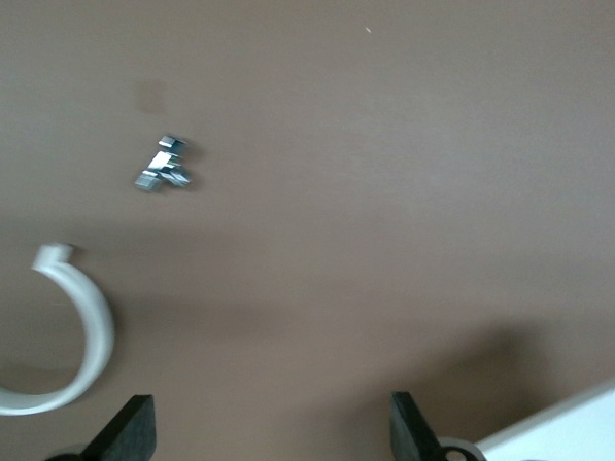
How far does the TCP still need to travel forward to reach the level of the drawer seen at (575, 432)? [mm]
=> Around 115 mm to go.
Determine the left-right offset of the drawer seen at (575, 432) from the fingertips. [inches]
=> Roughly 8.2 in to the right.
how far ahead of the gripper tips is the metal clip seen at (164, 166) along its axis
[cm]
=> I'd say 21.2 cm.
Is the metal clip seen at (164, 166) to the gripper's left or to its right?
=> I'd say left.
